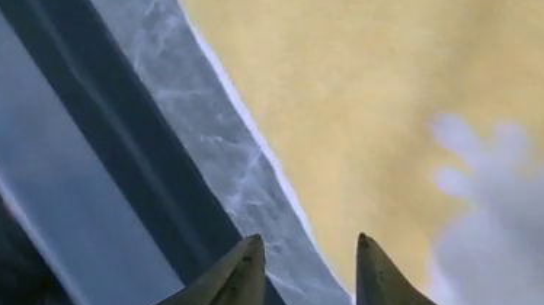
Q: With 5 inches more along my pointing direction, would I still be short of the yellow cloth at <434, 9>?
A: No
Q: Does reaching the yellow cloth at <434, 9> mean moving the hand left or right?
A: Right
